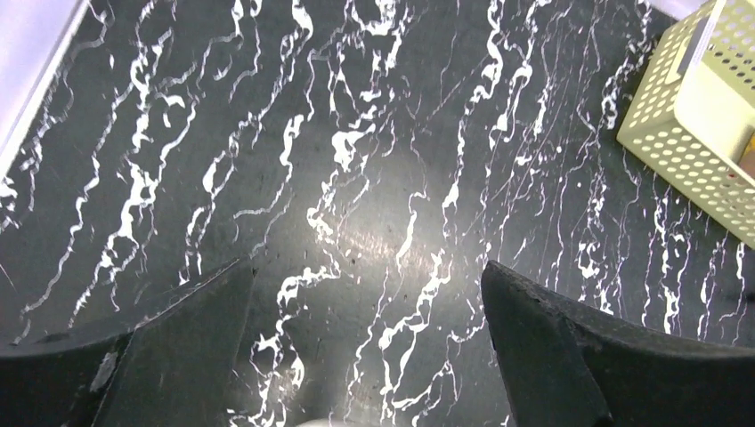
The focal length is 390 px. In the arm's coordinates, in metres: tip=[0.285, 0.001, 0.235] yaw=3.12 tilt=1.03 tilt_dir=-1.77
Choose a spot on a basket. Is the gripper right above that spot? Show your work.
Basket: at (669, 107)
Going straight down, the gripper lands at: (303, 267)
Error right in the image ~ 0.377 m
Error up in the image ~ 0.171 m
Image right, in the arm's axes = (cos(yaw), sin(yaw)) = (cos(3.12), sin(3.12)) = (-1.000, 0.022)
Image up, in the arm's axes = (-sin(yaw), cos(yaw)) = (-0.022, -1.000)
Move = error right * image right + error up * image up = 0.377 * (-1.000, 0.022) + 0.171 * (-0.022, -1.000) = (-0.381, -0.163) m
Goal = tip + move = (0.285, 0.001) + (-0.381, -0.163) = (-0.096, -0.162) m
Length of the move = sqrt((-0.381)**2 + (-0.163)**2) = 0.414 m
Lined up (within 0.02 m)? 0.414 >= 0.02, so no
